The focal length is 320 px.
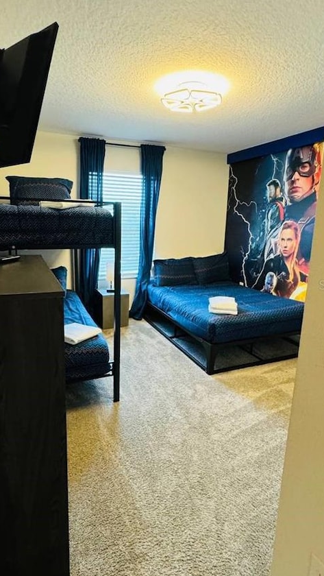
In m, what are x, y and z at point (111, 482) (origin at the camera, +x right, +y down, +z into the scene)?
(-0.28, 1.08, 1.80)

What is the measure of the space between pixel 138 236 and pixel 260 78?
2.56 metres

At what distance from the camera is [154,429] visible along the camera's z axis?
226 cm

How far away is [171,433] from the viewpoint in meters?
2.23

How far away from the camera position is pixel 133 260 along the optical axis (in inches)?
179

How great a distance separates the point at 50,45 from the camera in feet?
2.62

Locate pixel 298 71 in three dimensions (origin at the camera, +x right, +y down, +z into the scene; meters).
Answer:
(0.90, -1.43, 2.13)

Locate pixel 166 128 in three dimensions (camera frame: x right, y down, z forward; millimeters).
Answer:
(42, -1769, 3562)

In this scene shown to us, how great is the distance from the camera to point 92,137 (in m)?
3.94

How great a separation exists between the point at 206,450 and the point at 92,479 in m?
0.72

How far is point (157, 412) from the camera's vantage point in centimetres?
245

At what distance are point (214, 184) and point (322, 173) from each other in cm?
427

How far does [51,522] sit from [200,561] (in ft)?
2.41

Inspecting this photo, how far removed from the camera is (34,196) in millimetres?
2757

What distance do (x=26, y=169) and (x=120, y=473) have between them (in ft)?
11.1

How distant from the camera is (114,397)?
258 centimetres

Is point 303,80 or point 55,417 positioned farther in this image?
point 303,80

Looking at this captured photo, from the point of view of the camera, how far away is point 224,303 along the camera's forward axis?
10.7 ft

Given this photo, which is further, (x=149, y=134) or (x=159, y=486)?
(x=149, y=134)

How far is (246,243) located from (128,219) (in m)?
1.75

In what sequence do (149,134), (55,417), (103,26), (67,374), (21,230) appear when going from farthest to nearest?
(149,134)
(67,374)
(21,230)
(103,26)
(55,417)

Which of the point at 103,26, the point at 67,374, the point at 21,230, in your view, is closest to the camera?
the point at 103,26

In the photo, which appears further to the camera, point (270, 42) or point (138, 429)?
point (138, 429)
